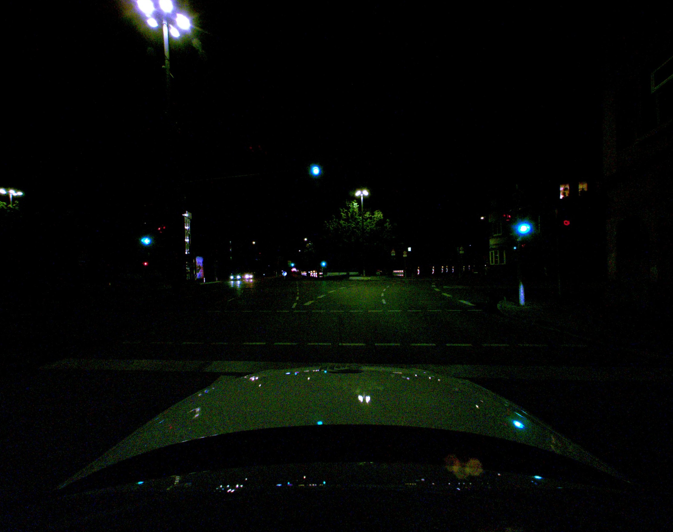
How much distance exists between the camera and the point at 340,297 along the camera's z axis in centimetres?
1433

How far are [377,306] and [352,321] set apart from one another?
10.2 ft

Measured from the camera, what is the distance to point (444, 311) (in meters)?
8.97

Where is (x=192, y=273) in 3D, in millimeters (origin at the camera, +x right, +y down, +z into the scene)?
(-20570, 1093, 37201)

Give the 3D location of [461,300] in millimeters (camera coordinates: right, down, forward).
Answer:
(5456, 1501, 11292)

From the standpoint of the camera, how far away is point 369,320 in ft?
25.0

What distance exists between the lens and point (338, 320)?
7.90 meters

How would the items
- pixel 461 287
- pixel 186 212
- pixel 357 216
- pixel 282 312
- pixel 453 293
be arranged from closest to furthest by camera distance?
pixel 282 312 → pixel 186 212 → pixel 453 293 → pixel 461 287 → pixel 357 216

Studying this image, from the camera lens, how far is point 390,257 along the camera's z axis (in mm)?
42743

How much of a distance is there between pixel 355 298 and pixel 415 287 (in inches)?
261

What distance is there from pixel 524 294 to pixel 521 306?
183 inches

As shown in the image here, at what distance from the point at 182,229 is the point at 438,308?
236ft

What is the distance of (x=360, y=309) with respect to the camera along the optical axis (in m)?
9.89

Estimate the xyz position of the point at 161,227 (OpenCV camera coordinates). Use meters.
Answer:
(-40.10, -8.64, 59.92)

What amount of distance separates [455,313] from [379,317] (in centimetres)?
259

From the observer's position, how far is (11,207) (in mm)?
29823

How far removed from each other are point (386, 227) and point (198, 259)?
3018cm

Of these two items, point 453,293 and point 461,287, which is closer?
point 453,293

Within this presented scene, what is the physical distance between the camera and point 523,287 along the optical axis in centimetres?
1570

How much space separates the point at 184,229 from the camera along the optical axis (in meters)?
68.0

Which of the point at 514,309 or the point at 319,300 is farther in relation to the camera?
the point at 319,300

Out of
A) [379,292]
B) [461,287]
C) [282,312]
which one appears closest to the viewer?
[282,312]

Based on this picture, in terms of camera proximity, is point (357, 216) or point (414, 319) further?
point (357, 216)
